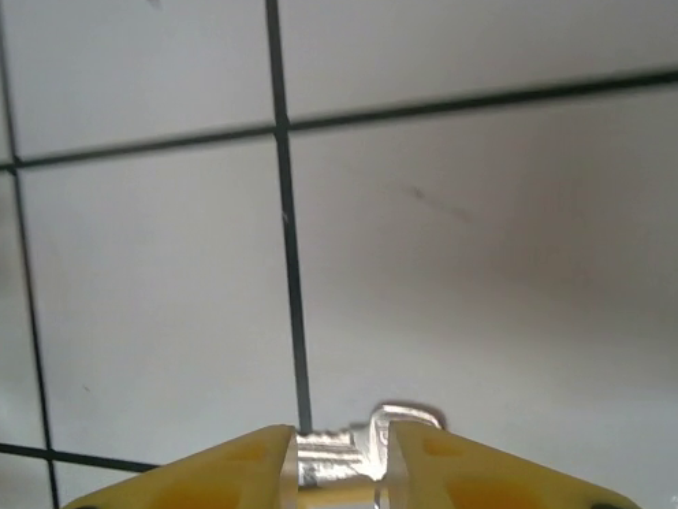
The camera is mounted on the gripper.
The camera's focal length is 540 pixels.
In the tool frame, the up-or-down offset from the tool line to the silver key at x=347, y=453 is forty-one millimetres down.
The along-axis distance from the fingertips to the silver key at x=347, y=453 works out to thirty-seven millimetres.
